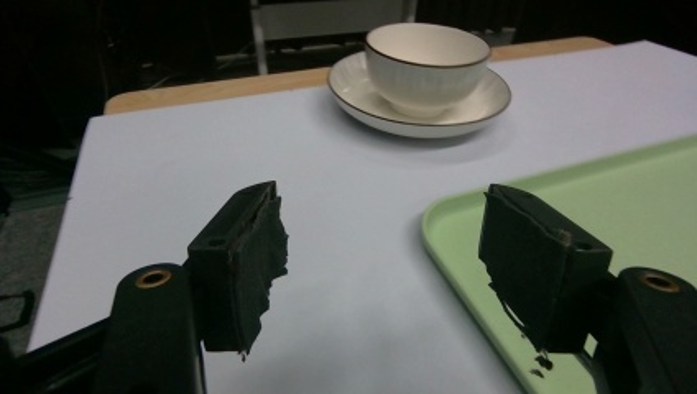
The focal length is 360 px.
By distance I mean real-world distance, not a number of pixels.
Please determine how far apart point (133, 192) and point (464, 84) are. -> ~281 mm
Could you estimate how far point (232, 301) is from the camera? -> ~72 mm
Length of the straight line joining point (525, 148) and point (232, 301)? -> ~330 mm
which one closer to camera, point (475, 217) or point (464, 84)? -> point (475, 217)
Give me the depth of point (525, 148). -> ~334 mm
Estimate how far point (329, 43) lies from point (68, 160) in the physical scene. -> ~1517 mm
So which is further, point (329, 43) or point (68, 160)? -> point (329, 43)
